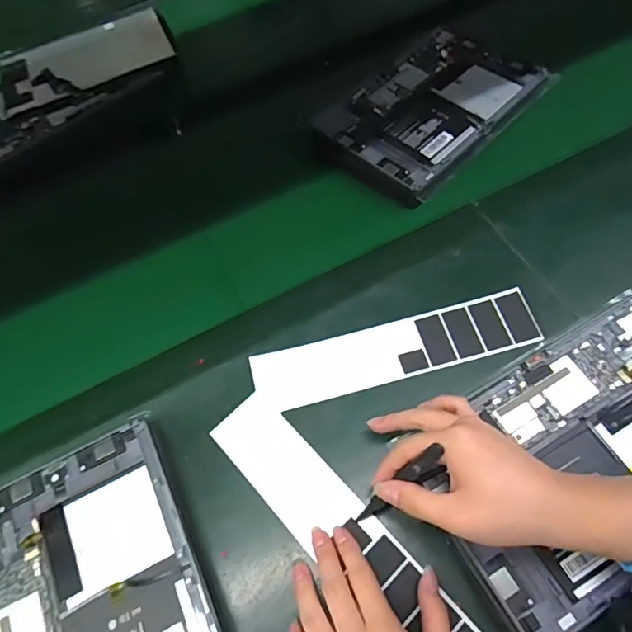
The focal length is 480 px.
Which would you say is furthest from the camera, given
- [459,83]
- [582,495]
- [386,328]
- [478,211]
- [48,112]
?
[48,112]

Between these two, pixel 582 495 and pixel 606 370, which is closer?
pixel 582 495

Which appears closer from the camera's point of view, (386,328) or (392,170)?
(386,328)

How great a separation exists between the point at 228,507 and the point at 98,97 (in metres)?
0.563

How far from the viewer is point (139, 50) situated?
67.8 cm

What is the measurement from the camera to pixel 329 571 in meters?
0.362

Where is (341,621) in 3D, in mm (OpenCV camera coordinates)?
(17, 211, 334)

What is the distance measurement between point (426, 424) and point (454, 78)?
442 mm

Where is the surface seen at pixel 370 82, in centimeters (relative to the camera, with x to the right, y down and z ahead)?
(6.8, -29.3, 60.5)

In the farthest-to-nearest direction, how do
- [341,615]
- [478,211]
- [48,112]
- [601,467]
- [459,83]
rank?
[48,112], [459,83], [478,211], [601,467], [341,615]

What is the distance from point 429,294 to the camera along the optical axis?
18.70 inches

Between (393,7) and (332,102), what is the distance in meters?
0.492

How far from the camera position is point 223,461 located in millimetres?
421

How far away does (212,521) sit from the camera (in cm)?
40.0

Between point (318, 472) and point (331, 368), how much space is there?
0.094 meters

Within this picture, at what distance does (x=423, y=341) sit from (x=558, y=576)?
0.687 ft

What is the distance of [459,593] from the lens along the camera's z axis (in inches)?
14.41

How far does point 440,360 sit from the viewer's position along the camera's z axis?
1.475ft

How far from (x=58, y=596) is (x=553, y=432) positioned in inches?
15.86

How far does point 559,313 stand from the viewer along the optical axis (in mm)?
460

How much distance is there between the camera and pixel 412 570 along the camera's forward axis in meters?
0.373

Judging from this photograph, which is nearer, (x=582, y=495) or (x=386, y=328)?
(x=582, y=495)

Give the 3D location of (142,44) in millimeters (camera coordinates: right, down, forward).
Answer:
(-245, -383, 683)
